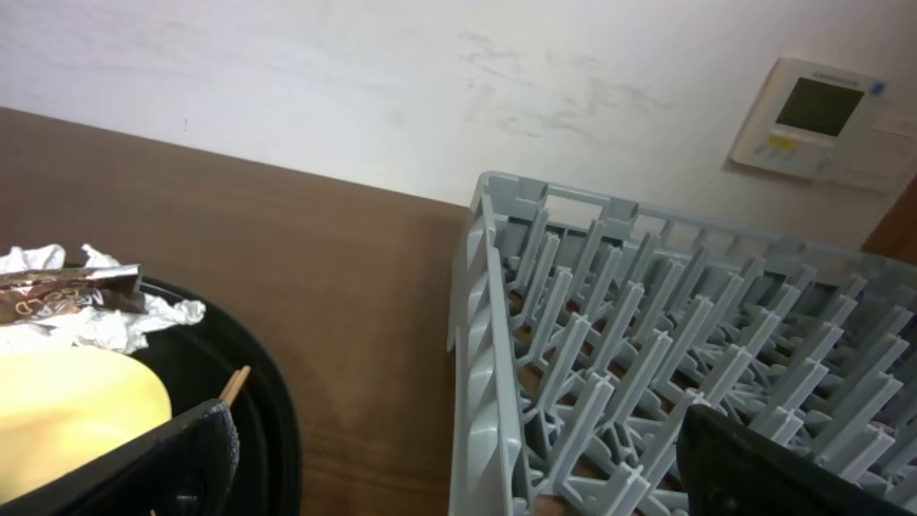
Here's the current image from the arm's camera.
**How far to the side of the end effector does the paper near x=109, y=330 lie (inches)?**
left 8.7

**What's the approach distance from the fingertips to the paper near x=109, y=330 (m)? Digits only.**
0.173

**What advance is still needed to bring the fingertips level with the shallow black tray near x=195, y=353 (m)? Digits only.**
0.180

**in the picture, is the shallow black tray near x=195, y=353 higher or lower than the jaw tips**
Higher.

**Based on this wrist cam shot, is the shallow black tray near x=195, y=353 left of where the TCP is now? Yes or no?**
Yes.

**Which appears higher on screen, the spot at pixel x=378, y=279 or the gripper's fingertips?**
The spot at pixel x=378, y=279.

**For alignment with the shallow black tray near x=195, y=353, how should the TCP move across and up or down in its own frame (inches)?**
left 6.8, down 4.5

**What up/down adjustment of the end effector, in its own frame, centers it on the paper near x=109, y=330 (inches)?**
down 3.7

